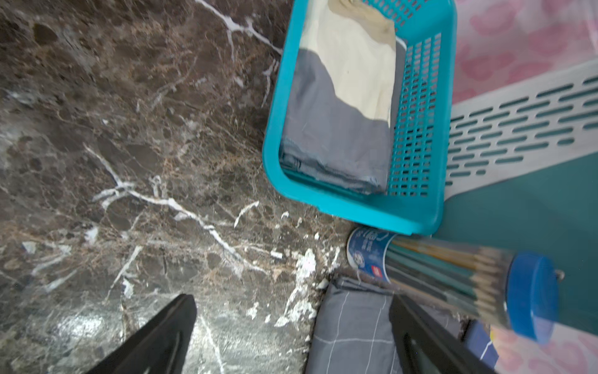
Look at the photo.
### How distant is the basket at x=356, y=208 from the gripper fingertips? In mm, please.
Roughly 135 mm

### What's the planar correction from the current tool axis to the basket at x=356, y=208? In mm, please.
64 mm right, 26 mm down

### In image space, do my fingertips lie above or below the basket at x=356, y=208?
Below

